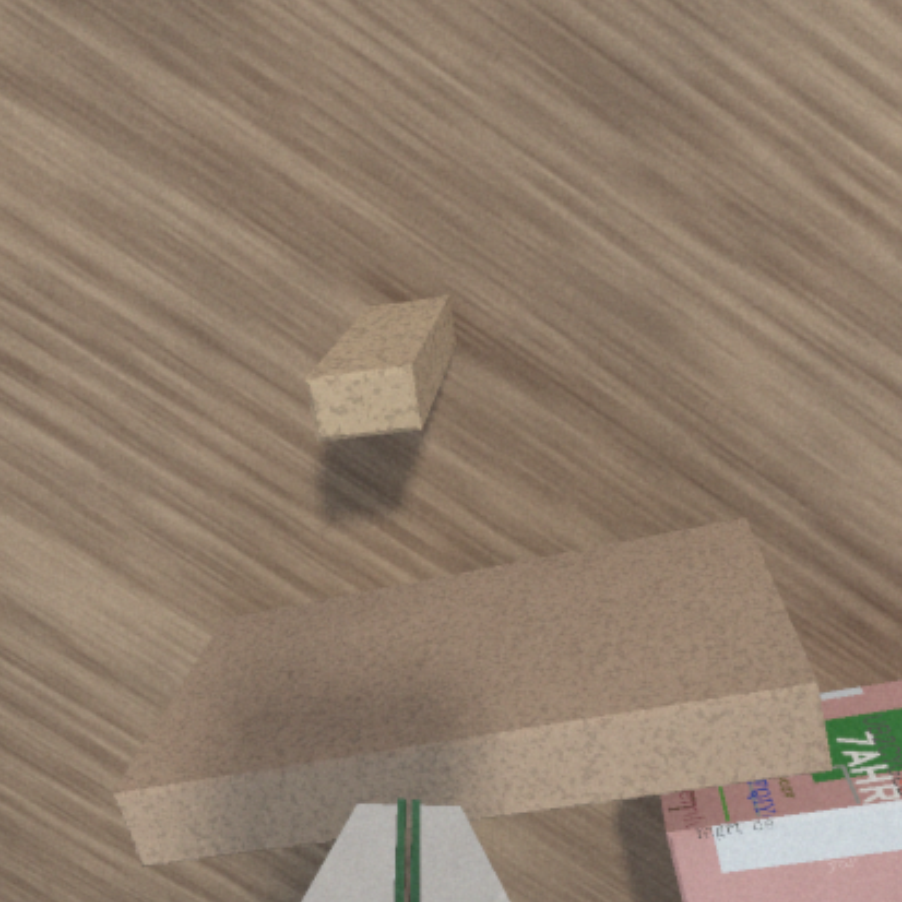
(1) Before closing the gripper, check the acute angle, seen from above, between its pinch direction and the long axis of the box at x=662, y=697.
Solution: 16 degrees.
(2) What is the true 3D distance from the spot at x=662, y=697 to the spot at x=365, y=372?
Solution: 0.06 m.
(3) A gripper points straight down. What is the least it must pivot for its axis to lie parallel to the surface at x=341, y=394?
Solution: 90 degrees.
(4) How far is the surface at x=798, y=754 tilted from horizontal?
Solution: 0 degrees.
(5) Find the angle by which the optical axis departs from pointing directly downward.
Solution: 19 degrees.
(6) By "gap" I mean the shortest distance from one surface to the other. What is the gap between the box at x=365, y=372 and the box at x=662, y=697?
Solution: 0.04 m.
